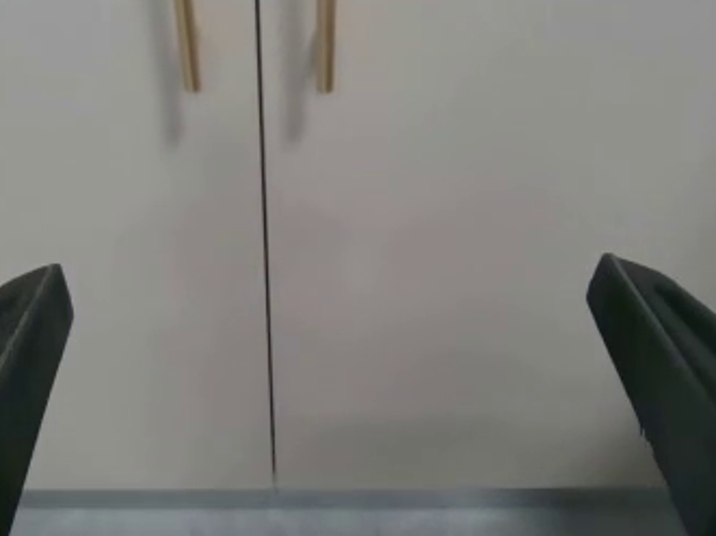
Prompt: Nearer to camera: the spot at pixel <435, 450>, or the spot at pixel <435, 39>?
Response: The spot at pixel <435, 39>.

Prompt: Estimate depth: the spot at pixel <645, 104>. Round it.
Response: Approx. 0.50 m.

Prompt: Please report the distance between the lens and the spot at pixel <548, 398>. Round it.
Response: Approx. 0.68 m.

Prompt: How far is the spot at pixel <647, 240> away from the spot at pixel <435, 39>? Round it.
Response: Approx. 0.24 m.

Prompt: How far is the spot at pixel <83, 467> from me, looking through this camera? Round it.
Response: Approx. 0.70 m.

